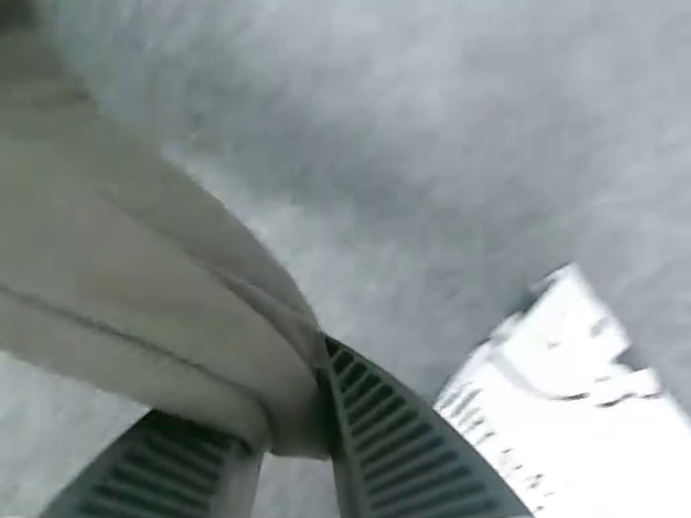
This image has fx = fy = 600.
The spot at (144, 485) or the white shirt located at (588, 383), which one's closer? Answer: the spot at (144, 485)
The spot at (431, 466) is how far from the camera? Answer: roughly 9.4 centimetres
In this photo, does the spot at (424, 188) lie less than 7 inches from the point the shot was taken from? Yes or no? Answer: no
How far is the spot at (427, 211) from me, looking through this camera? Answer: roughly 31.4 centimetres
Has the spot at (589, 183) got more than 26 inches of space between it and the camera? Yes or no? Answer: no
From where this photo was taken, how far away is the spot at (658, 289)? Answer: roughly 35.5 centimetres
